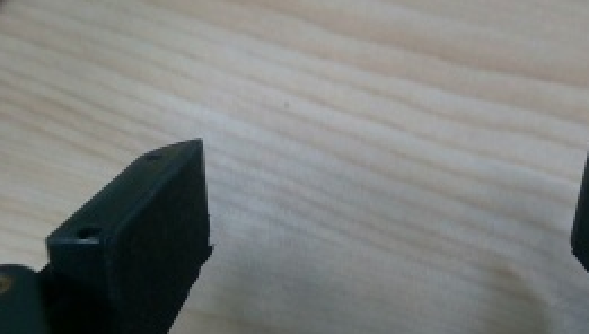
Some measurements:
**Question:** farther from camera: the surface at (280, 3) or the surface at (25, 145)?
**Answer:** the surface at (280, 3)

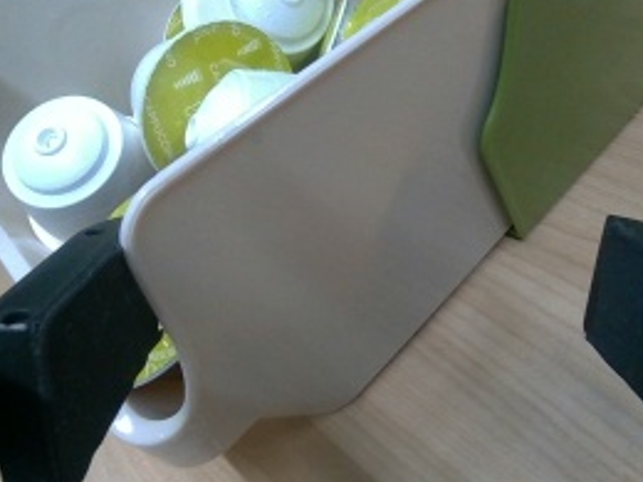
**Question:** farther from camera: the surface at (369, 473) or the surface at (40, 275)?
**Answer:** the surface at (369, 473)

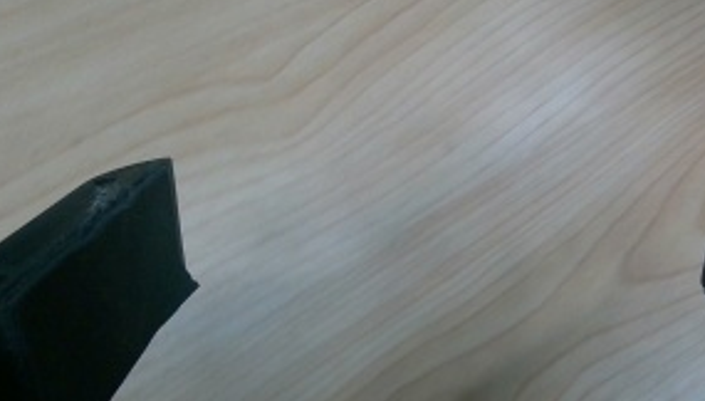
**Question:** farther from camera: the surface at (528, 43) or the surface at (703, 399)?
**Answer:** the surface at (528, 43)

